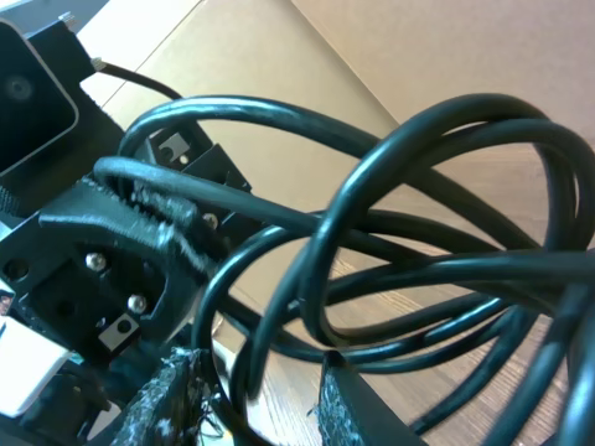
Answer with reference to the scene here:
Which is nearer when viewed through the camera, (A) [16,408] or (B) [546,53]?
(A) [16,408]

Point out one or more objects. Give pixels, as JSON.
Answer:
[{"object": "tangled cables", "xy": [456, 124]}]

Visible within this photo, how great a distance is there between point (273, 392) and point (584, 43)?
0.81 metres

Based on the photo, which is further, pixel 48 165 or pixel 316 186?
pixel 316 186

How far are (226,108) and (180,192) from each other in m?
0.02

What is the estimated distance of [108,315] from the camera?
15.7 cm

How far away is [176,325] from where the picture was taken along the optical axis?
13.0 cm

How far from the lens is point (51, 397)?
0.41 meters

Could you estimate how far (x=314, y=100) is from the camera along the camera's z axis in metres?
1.07

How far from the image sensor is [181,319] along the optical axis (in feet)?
0.41

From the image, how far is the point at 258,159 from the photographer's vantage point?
1053 mm

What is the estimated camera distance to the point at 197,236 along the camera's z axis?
3.67 inches

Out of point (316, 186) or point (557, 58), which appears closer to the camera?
point (557, 58)

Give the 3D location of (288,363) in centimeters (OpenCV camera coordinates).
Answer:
(-2.2, 31.7, 91.0)

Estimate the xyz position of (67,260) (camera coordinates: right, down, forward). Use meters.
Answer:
(-0.084, 0.014, 0.141)

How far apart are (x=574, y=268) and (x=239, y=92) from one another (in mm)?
1019

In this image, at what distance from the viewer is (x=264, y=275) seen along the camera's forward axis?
1.11 metres

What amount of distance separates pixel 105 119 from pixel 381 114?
1.05 metres
